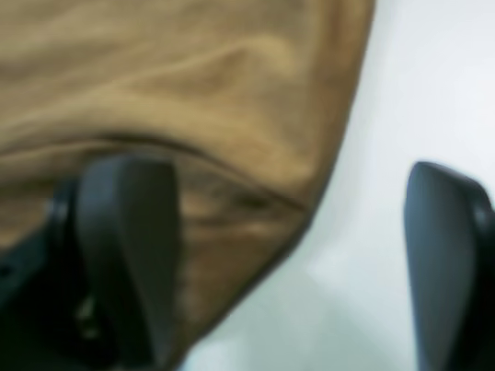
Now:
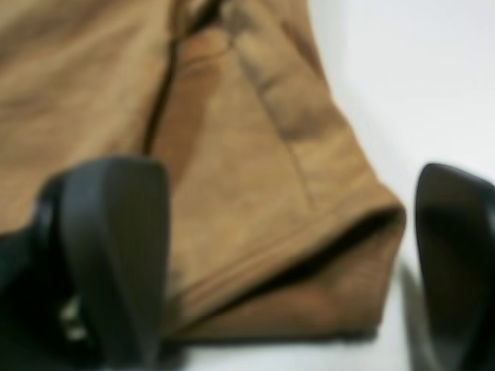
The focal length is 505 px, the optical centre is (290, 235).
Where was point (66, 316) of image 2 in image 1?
on the gripper
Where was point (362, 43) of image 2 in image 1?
out of view
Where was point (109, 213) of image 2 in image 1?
on the gripper
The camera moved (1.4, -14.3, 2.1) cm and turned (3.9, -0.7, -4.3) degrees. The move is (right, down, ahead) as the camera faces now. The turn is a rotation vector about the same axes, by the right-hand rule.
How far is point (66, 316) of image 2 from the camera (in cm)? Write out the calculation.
Match in image 1: it moves with the camera, so can't triangulate
Depth by eye ≈ 8.5 cm
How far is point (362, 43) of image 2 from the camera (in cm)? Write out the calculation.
Match in image 1: out of view, so can't triangulate
Depth by eye ≈ 18.5 cm
